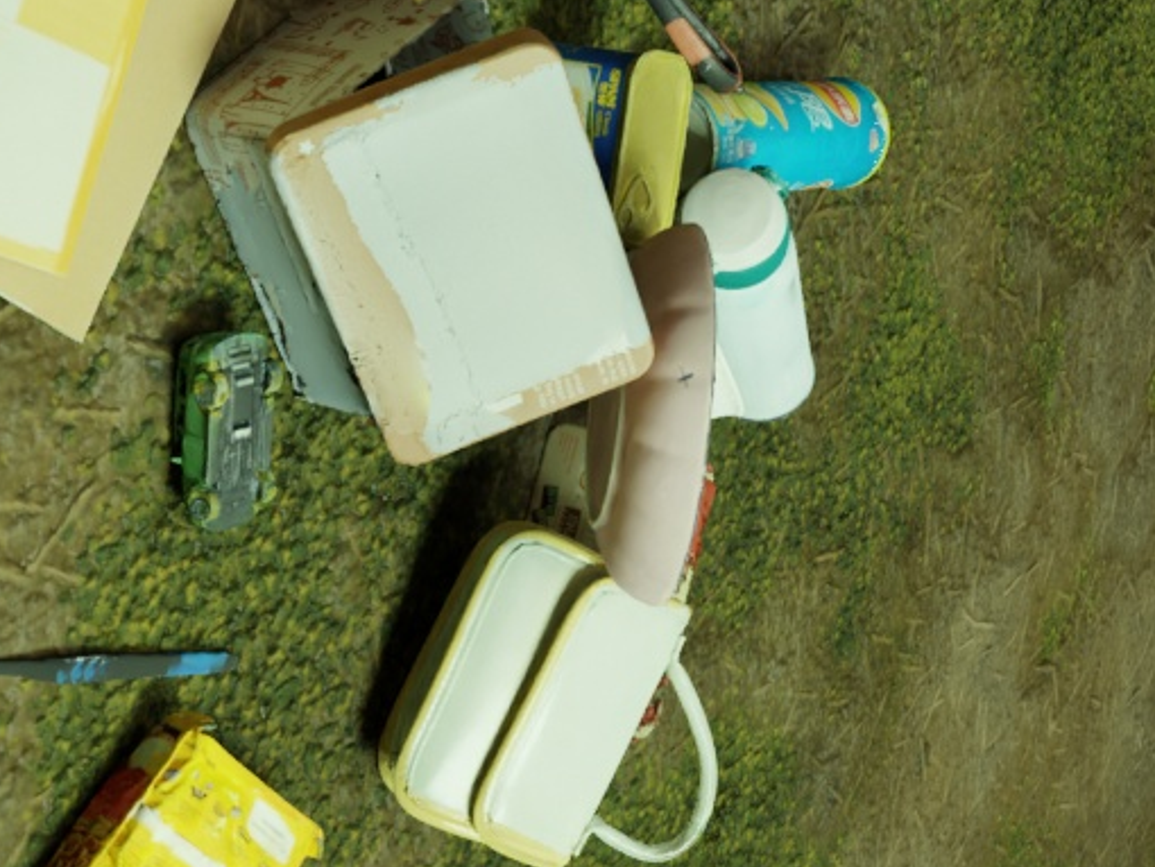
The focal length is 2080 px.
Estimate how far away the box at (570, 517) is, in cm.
118.3
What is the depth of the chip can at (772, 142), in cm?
124.1
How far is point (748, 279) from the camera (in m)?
1.173
